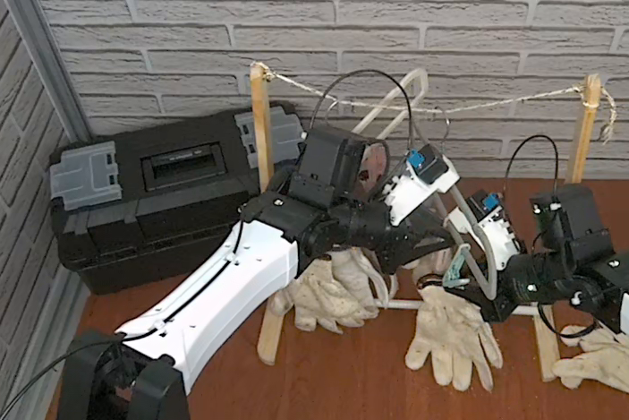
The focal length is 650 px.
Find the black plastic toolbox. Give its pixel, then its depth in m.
(145, 211), 0.950 m
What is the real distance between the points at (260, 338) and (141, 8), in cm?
54.5
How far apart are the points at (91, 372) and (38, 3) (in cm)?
75.2
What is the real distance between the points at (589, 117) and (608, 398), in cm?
45.7
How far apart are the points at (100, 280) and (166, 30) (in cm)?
40.9
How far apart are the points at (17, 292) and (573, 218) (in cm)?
83.1
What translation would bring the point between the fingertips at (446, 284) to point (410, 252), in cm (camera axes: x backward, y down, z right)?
8.5, -4.2, -5.1
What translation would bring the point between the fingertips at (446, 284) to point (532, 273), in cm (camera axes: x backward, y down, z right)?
11.2, -2.0, 8.6
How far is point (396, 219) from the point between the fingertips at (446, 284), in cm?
15.2
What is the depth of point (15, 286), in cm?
99.5
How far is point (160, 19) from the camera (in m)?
1.023
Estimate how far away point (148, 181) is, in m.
0.973
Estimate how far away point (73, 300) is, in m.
1.076
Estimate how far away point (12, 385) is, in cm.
99.2
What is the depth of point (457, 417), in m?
0.931
